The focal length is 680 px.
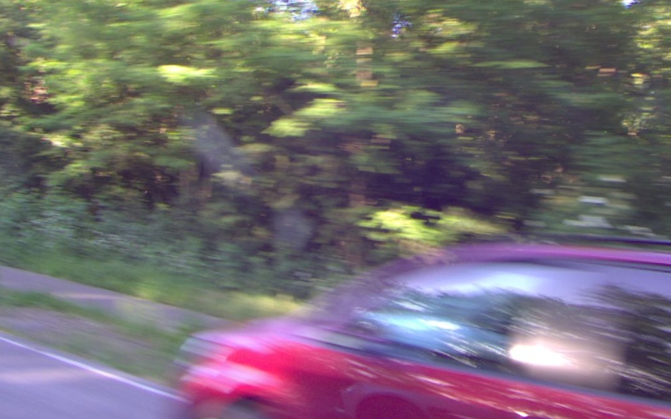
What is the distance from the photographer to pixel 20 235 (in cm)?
1497

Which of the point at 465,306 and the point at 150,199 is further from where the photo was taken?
the point at 150,199

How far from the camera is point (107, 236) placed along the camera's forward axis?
14973 mm

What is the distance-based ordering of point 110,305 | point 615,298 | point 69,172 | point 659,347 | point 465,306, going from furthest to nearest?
1. point 69,172
2. point 110,305
3. point 465,306
4. point 615,298
5. point 659,347

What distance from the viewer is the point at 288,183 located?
13500mm

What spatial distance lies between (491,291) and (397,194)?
1140 cm

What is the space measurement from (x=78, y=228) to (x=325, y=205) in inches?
216

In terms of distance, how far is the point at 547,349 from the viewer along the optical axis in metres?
2.65

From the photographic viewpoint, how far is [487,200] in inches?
509

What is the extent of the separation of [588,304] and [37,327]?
7.52 metres

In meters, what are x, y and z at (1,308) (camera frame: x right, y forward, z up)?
(-4.50, 9.48, -1.30)

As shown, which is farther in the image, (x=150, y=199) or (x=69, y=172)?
(x=150, y=199)

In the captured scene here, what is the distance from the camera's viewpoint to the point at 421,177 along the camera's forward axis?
14.2m

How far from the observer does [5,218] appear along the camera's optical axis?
1534cm

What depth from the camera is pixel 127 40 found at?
13.2 m

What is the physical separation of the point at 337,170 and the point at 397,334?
31.7ft

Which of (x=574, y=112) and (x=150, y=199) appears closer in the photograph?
(x=574, y=112)

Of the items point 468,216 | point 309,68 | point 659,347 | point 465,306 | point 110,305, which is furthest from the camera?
point 468,216

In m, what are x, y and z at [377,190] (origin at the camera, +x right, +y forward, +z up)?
(0.84, 13.39, 0.35)

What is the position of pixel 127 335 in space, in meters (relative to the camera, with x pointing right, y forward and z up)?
(-2.53, 8.50, -1.50)

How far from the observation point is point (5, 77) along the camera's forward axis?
62.4ft

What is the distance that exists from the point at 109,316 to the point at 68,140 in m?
9.94

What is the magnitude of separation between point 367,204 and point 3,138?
9540 mm
